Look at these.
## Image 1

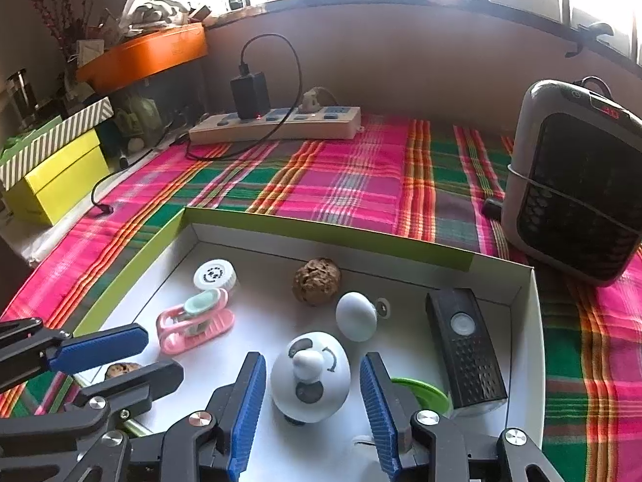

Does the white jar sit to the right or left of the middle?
left

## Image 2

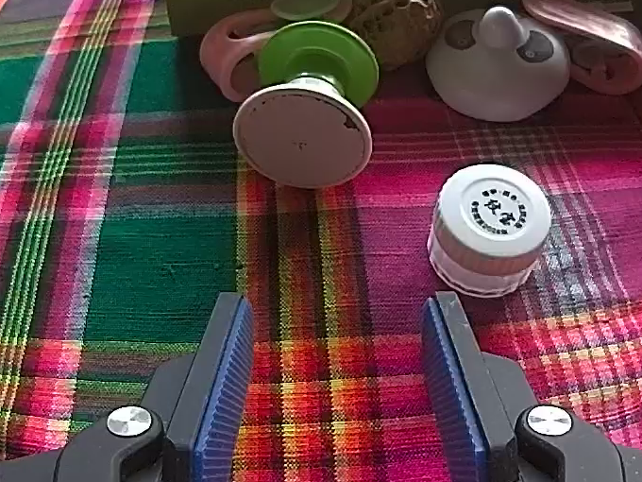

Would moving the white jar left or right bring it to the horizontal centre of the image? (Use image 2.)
left

